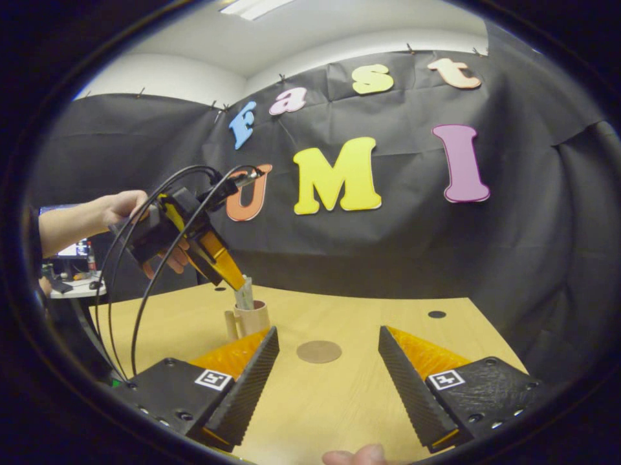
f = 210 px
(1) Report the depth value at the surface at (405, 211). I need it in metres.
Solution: It's roughly 0.584 m from the lens.
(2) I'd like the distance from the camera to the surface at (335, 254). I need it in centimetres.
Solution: 70.3 cm, roughly.
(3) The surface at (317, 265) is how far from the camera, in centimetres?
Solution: I'd estimate 74.1 cm.
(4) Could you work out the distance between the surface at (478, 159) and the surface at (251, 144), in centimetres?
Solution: About 108.6 cm apart.
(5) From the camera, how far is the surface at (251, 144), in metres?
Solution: Estimated at 1.047 m.
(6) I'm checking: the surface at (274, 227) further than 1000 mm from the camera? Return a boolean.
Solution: False
